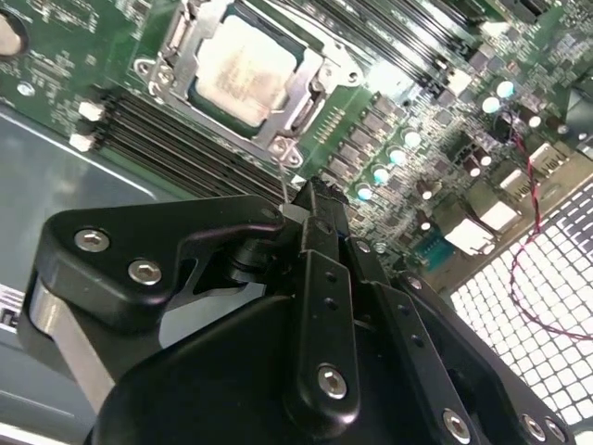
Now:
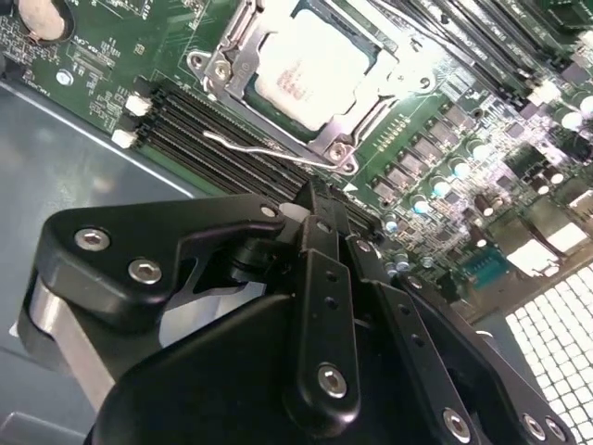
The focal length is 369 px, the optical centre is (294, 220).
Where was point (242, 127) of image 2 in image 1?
[191, 127]
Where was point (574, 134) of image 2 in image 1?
[495, 118]
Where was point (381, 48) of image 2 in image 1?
[306, 47]
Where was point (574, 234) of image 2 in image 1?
[505, 212]
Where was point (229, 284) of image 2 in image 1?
on the gripper
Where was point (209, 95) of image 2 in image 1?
[157, 98]
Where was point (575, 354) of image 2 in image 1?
[503, 323]
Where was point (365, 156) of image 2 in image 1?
[308, 148]
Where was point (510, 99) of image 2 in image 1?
[429, 88]
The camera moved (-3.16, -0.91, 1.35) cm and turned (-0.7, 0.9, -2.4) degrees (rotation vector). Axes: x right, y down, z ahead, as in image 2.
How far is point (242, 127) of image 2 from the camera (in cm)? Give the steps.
Same point in image 1: (191, 127)
Lens distortion: small
With the camera's turn undone = (191, 127) rotated by (0.7, -0.9, 2.4) degrees = (188, 117)
Parallax in x = 188 − 242 = -54 px
Pixels from centre = 188 − 294 = -106 px
Depth = (focal length × move right − pixels from centre × move ahead) ÷ parallax = (369 × (-3.16) − (-106) × 1.35) ÷ (-54) = (-1166.04 − (-143.1)) ÷ (-54) = -1022.94 ÷ (-54) = 18.9 cm
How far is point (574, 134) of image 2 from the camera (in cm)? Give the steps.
Same point in image 1: (495, 118)
Lens distortion: small
With the camera's turn undone = (495, 118) rotated by (0.7, -0.9, 2.4) degrees = (492, 122)
Parallax in x = 492 − 574 = -82 px
Pixels from centre = 492 − 294 = 198 px
Depth = (focal length × move right − pixels from centre × move ahead) ÷ parallax = (369 × (-3.16) − 198 × 1.35) ÷ (-82) = (-1166.04 − 267.3) ÷ (-82) = -1433.34 ÷ (-82) = 17.5 cm
